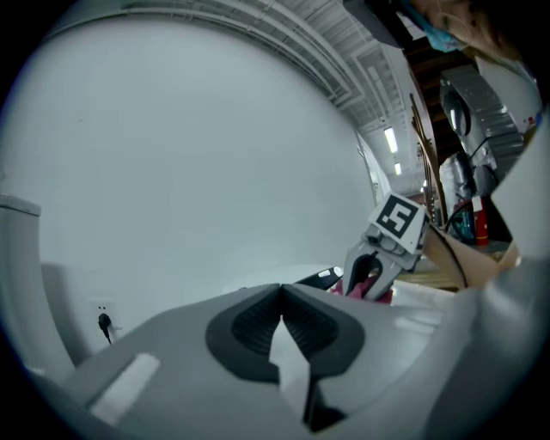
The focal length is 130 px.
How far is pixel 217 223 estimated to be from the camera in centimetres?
36.9

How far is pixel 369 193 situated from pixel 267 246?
1675mm

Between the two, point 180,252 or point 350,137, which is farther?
point 350,137

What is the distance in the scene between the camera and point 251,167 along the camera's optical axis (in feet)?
1.543

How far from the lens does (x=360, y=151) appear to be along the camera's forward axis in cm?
166.4

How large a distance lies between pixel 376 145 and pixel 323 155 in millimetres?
3042

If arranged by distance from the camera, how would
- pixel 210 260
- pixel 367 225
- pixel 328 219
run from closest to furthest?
pixel 210 260, pixel 328 219, pixel 367 225

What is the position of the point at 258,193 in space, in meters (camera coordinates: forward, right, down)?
(0.471, -0.071, -0.099)

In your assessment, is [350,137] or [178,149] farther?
[350,137]

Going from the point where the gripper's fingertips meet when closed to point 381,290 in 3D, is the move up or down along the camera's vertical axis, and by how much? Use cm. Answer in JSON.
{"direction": "down", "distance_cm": 5.5}

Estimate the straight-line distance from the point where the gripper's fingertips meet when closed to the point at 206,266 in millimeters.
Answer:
314

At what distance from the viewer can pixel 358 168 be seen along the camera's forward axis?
1401 millimetres

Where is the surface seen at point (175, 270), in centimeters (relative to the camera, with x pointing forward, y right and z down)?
(28.4, -27.3, 13.4)

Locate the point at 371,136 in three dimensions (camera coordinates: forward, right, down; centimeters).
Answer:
(218.9, 207.8, -186.6)

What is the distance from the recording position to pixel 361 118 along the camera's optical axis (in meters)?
1.856

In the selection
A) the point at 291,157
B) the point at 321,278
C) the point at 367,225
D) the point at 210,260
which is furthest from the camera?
the point at 367,225

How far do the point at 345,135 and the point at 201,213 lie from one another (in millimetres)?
1827

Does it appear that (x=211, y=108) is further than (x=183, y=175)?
Yes

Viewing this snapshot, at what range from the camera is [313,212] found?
0.659 m

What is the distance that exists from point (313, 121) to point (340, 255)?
1.038m

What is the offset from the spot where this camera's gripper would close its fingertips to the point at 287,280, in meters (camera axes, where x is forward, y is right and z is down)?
(0.170, 0.015, 0.084)

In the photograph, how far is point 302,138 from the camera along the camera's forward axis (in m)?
0.725

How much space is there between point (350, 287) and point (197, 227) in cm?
39.2

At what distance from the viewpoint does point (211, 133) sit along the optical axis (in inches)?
15.30

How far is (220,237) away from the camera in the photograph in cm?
36.8

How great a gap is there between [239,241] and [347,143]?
1670 millimetres

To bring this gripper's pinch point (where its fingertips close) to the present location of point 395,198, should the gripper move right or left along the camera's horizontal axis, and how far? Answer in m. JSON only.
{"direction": "right", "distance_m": 0.169}
